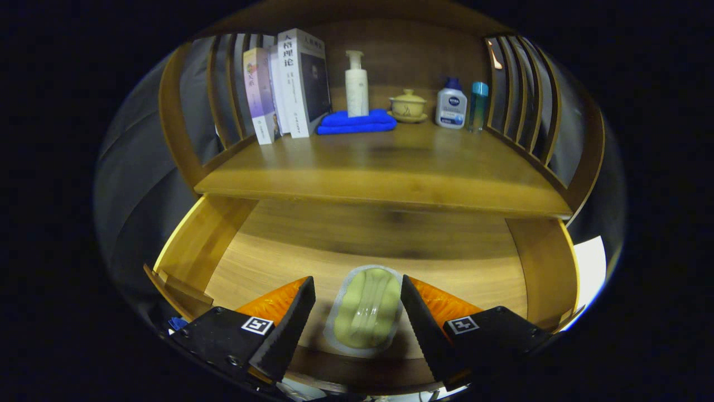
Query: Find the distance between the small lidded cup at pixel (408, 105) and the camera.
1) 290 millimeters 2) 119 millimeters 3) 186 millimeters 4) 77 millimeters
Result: 1
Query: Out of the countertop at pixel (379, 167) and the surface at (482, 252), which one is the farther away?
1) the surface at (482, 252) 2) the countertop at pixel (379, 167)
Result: 1
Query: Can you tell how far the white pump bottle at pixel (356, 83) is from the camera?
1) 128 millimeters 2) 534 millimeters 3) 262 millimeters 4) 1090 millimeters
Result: 3
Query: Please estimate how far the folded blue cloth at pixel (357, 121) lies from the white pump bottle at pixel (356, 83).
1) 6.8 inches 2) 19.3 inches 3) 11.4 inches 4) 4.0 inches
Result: 4
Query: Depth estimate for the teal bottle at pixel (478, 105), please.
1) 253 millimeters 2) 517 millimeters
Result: 1
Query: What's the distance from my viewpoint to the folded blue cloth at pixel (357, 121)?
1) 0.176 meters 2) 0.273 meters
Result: 2
